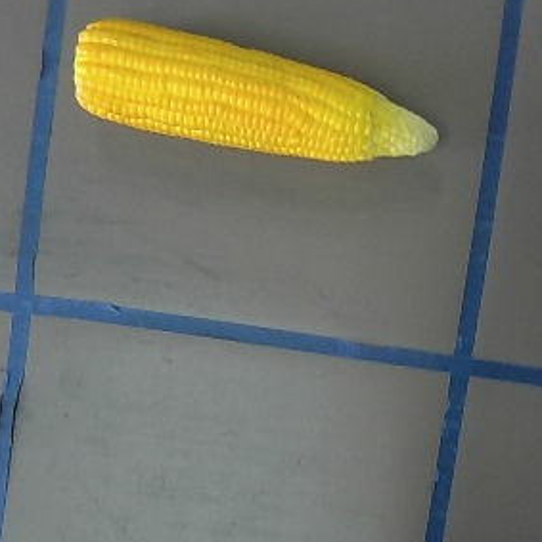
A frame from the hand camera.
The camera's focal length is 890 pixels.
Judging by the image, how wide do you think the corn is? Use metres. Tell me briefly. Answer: 0.048 metres, roughly.
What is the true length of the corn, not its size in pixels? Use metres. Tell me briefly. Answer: close to 0.183 metres
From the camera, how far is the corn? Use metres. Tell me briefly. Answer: 0.431 metres from the camera.
